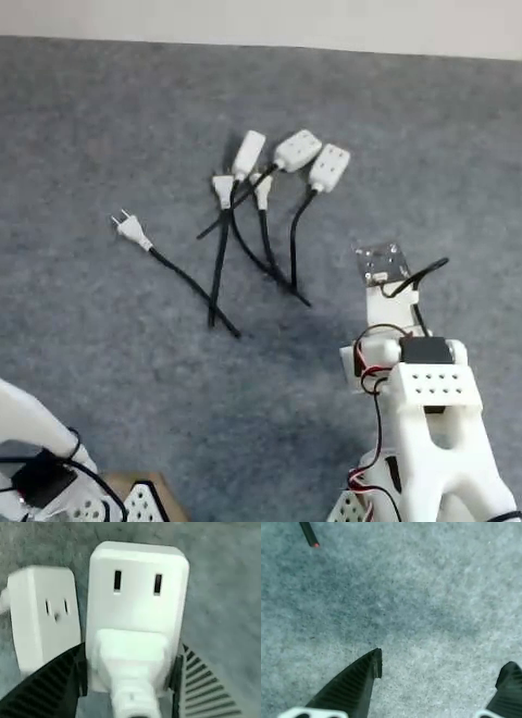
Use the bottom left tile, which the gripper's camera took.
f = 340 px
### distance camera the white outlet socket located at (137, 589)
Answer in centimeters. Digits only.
10.3

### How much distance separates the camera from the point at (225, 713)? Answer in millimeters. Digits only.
89

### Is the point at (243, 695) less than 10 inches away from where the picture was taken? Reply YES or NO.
YES.

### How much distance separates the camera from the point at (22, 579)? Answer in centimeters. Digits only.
14.7

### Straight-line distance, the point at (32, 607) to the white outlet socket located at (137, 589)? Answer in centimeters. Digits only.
6.2

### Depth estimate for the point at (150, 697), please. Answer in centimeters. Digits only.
8.7

